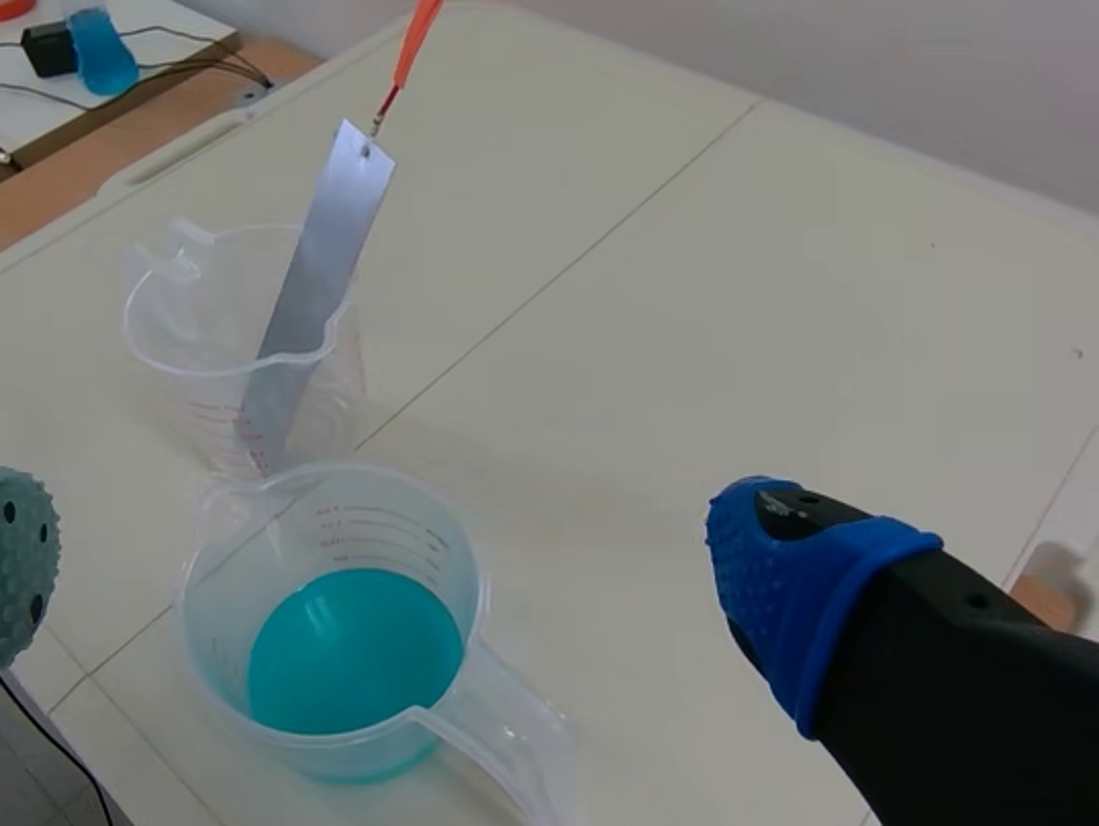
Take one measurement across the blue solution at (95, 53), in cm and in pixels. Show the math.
True size ≈ 5.9 cm
Edges: (78, 62), (122, 41)
Apparent size = √((122 − 78)² + (62 − 41)²) = 49 px
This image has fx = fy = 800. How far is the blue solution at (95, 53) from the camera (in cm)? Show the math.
Distance from the camera = focal length × true size ÷ apparent size = 800 × 5.9 ÷ 49 = 96.3 cm
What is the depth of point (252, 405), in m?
0.311
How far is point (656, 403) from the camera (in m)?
0.392
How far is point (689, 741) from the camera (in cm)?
30.0
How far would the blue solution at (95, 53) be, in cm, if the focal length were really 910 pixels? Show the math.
Distance from the camera = focal length × true size ÷ apparent size = 910 × 5.9 ÷ 49 = 109.6 cm
